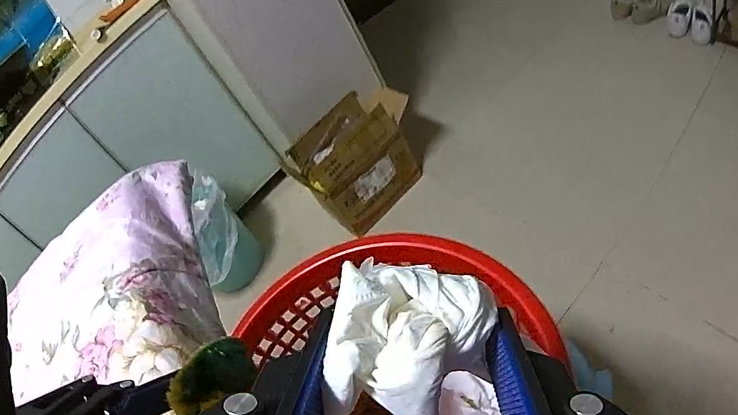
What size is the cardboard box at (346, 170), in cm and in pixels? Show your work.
Real size ≈ 29.5 cm
Edges: (317, 200), (400, 117)
Size in the image = sqrt((400 - 317)^2 + (200 - 117)^2) = 117 px
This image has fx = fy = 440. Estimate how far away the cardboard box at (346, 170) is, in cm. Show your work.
Depth = focal length * real size / size in the image = 440 * 29.5 / 117 = 110.9 cm
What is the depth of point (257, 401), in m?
0.076
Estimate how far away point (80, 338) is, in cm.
28.6
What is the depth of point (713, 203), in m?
0.858
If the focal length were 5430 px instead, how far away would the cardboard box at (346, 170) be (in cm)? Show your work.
Depth = focal length * real size / size in the image = 5430 * 29.5 / 117 = 1369.1 cm
